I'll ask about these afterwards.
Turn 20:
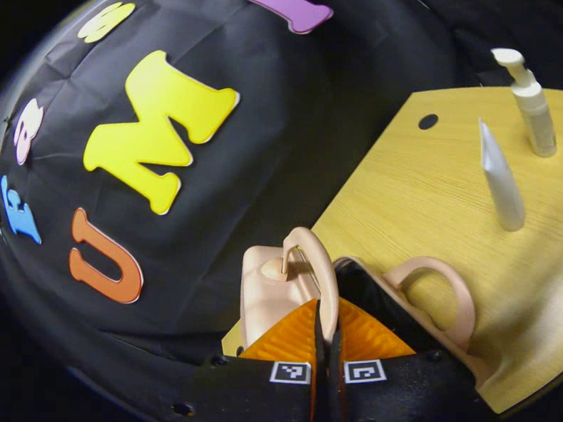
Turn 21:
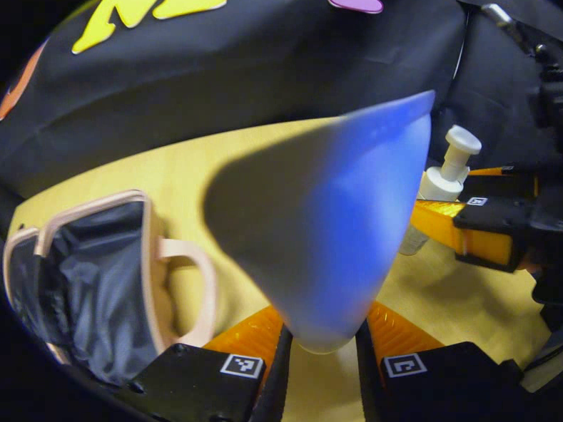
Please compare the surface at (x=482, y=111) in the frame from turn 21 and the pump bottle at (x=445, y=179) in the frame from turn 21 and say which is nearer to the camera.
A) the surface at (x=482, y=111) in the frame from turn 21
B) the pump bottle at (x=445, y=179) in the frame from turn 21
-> B
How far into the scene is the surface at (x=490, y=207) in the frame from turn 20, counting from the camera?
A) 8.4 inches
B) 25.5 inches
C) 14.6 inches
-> A
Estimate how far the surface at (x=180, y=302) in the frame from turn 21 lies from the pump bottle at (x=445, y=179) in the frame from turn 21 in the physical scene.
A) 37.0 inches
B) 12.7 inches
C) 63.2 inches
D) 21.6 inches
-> B
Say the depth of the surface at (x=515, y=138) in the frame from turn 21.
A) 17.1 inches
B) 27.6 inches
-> A
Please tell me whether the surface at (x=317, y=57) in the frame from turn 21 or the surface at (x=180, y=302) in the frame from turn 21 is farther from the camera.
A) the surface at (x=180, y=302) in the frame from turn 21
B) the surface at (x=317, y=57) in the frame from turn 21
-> B
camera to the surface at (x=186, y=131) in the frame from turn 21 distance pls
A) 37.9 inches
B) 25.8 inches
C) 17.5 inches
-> C
